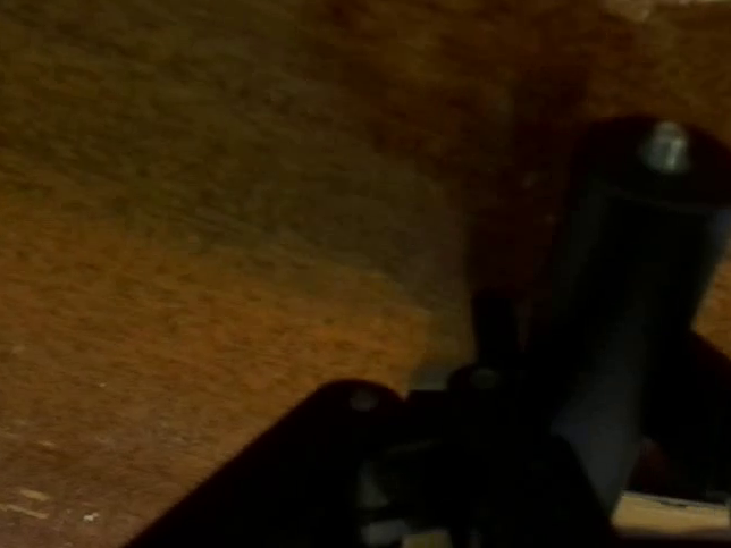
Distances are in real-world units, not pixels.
What's the straight distance from the point at column 374, row 162 over to the point at column 375, row 247?
Answer: 2.0 centimeters
what depth is the point at column 468, row 236 at
1: 17.0 centimeters 2: 46.4 centimeters 3: 76.8 centimeters 4: 28.1 centimeters
Answer: 1
Given the point at column 418, row 67 and the point at column 375, row 247, return the one farther from the camera.
1: the point at column 418, row 67 2: the point at column 375, row 247
Answer: 2
farther from camera: the point at column 635, row 402 or the point at column 75, row 328?
1: the point at column 635, row 402 2: the point at column 75, row 328
Answer: 2
Compute the depth of the point at column 374, row 162 in camera coordinates.
1: 11.0 centimeters 2: 33.9 centimeters 3: 16.0 centimeters 4: 23.3 centimeters
Answer: 3
How far is the point at column 439, row 269 from me, looking through this camera?
1: 17.6 centimeters 2: 28.8 centimeters
Answer: 1
